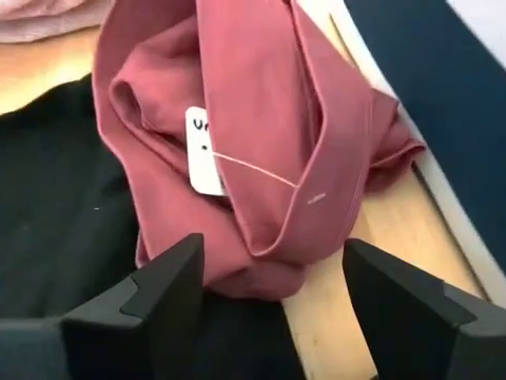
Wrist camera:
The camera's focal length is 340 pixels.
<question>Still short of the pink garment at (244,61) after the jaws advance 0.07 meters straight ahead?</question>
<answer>No.</answer>
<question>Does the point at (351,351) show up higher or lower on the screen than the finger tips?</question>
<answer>The point at (351,351) is lower in the photo.</answer>
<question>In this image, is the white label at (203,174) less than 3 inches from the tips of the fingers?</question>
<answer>Yes.</answer>
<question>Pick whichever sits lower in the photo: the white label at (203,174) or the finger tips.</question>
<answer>In the photo, the finger tips appear lower than the white label at (203,174).</answer>
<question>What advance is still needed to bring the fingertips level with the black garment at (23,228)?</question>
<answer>37 millimeters in the pointing direction.</answer>
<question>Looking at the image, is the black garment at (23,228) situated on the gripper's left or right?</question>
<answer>Left!</answer>
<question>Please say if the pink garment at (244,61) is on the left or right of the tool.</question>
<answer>Left, judging by the image.</answer>
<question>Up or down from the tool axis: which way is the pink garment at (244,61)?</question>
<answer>Move the gripper up.</answer>
